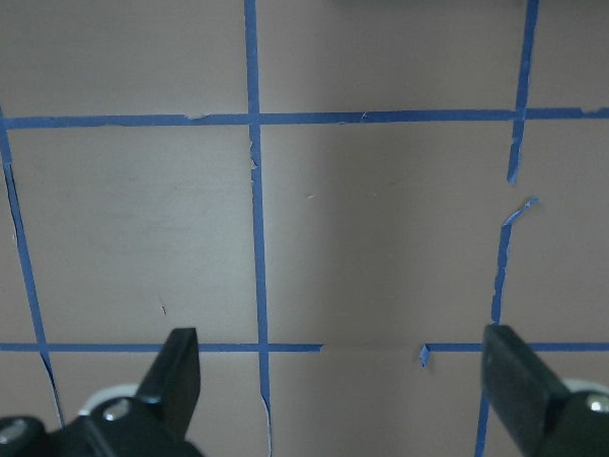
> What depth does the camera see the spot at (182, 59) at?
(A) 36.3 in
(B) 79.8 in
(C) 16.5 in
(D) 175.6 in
C
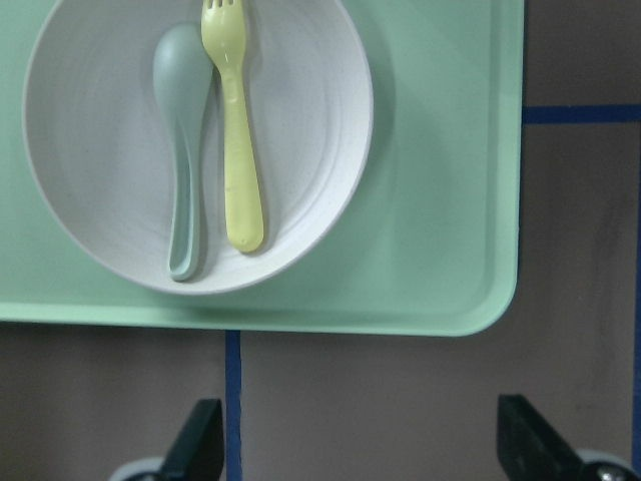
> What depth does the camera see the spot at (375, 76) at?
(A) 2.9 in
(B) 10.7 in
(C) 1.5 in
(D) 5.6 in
B
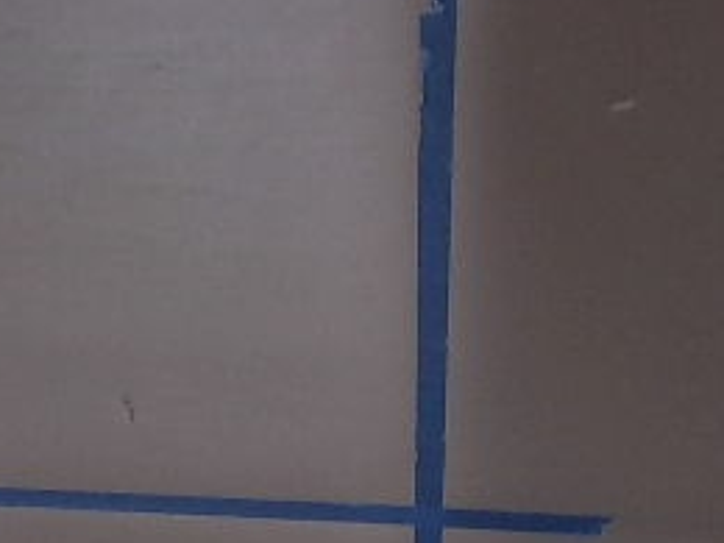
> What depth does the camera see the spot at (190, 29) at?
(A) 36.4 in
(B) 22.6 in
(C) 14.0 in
C
